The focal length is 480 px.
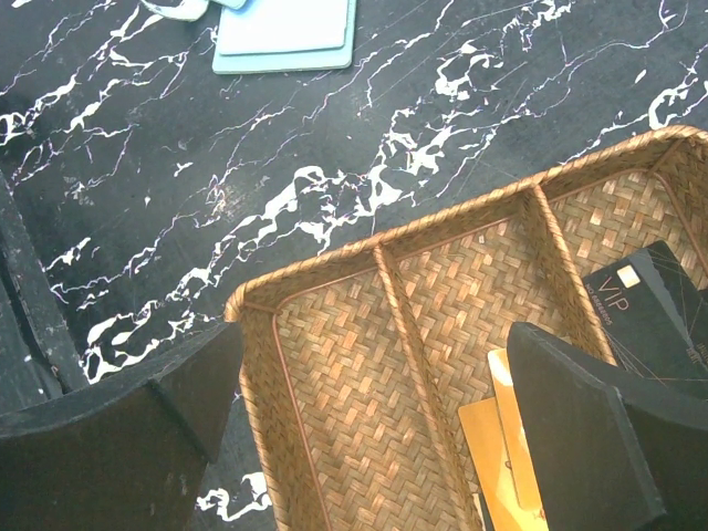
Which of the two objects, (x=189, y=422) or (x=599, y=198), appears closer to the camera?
(x=189, y=422)

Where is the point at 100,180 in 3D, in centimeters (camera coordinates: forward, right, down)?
(36.9, -19.0, -6.3)

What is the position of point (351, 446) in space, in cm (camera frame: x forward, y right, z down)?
(28.3, -0.1, 10.7)

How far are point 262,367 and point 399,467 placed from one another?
0.098 meters

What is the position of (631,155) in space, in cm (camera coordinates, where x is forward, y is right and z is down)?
(23.3, 13.9, -5.5)

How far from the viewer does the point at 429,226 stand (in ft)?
0.800

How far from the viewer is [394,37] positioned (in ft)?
1.084

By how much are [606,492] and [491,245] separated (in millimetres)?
212

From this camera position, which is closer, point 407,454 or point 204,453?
point 204,453

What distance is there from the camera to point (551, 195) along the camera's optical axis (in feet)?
0.878

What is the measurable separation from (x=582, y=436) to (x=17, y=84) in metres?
0.487

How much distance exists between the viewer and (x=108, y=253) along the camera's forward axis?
1.164ft

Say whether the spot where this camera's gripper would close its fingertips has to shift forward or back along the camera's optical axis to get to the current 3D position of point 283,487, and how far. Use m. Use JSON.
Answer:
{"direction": "forward", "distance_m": 0.089}

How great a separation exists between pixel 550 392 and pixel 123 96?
1.262ft

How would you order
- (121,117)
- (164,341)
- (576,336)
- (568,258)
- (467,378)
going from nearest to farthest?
(568,258) < (576,336) < (467,378) < (164,341) < (121,117)

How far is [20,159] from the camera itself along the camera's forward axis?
1.288ft

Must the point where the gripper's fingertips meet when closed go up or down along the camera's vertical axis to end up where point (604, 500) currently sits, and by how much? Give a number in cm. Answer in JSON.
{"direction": "down", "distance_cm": 2.4}

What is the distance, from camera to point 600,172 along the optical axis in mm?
253

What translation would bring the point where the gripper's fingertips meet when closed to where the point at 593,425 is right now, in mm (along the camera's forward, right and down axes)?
(-61, 45, 11)

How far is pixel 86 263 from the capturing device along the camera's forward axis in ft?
1.175

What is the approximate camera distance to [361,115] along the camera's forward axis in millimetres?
325

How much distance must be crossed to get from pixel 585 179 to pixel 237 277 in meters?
0.224

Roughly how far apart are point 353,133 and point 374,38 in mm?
72

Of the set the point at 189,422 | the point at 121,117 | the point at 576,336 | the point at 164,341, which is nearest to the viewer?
the point at 189,422

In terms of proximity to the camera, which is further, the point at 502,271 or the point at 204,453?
the point at 502,271

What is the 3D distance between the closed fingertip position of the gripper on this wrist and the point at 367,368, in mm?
147

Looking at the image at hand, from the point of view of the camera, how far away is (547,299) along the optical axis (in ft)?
0.888
